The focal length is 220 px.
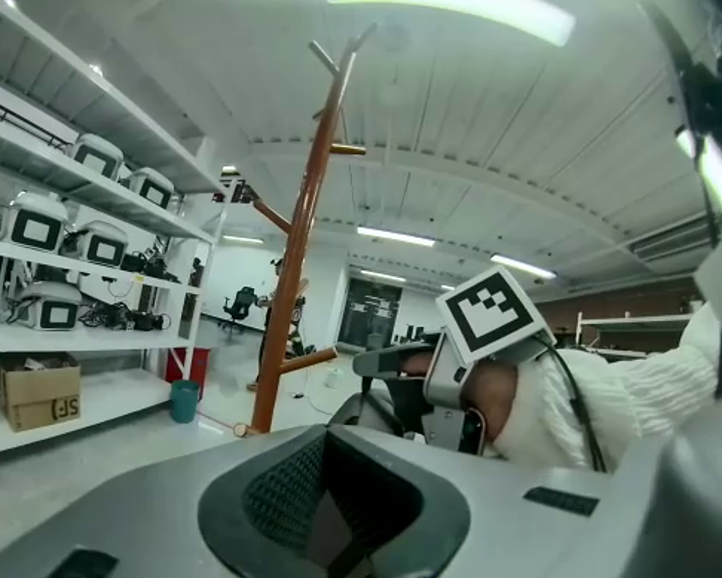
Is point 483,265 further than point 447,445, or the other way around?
point 483,265

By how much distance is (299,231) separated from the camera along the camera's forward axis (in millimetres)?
320

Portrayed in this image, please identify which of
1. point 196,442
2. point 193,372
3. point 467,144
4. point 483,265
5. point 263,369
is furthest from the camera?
point 483,265

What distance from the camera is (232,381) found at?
7.435 ft

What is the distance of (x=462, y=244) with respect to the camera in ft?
13.65

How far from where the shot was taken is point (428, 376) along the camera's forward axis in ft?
0.56

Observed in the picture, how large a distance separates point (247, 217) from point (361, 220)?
2.66m

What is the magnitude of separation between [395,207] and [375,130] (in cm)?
148.4

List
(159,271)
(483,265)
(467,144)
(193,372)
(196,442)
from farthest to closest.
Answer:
1. (483,265)
2. (467,144)
3. (193,372)
4. (159,271)
5. (196,442)

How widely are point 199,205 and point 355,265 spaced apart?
377.2cm

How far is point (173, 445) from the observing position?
2.963ft

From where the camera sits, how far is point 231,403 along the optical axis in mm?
1746

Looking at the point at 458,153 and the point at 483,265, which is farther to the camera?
the point at 483,265

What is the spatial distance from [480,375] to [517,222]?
3663mm

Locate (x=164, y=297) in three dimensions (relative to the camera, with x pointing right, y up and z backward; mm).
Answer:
(-1753, -31, -1555)

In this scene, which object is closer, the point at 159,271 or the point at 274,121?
the point at 159,271

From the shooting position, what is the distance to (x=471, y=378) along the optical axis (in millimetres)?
164

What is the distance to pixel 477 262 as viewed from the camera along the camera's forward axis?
4.50 metres

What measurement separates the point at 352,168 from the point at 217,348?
3.60 m

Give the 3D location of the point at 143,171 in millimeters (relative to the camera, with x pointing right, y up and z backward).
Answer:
(-1244, 768, -904)

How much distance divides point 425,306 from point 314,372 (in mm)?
2907

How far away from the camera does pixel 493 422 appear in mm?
155

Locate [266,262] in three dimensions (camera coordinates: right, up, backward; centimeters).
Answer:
(-214.4, 65.8, -487.7)
